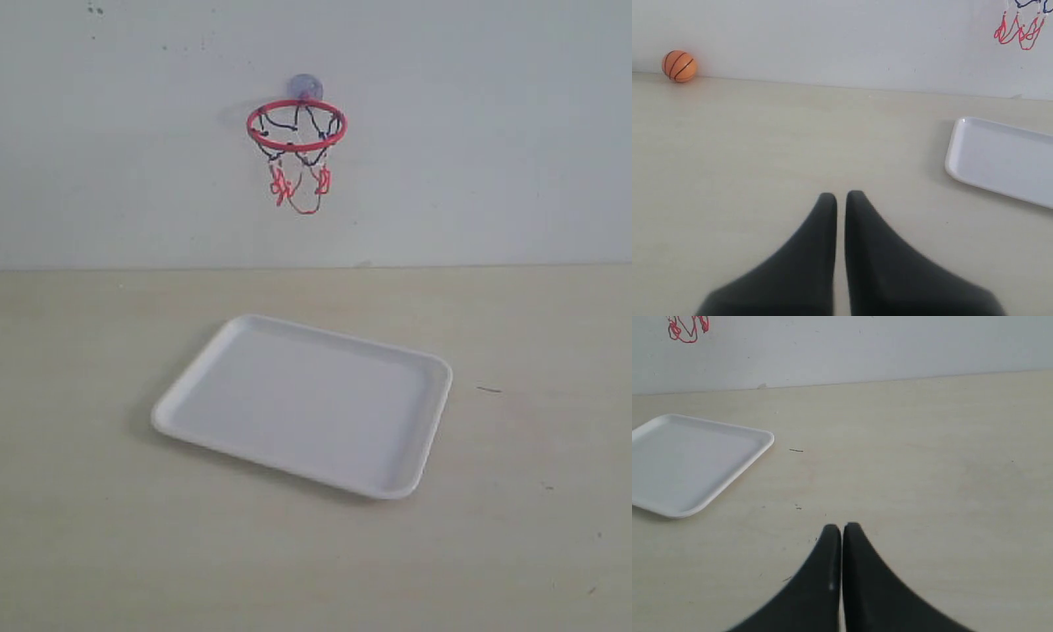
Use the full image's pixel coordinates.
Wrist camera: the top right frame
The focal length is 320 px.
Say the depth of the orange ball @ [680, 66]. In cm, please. 63.7cm
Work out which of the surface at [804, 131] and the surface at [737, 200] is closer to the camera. The surface at [737, 200]
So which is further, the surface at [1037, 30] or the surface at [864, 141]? The surface at [1037, 30]
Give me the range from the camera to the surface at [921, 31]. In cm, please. 61.8cm
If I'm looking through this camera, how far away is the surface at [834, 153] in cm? 48.6cm
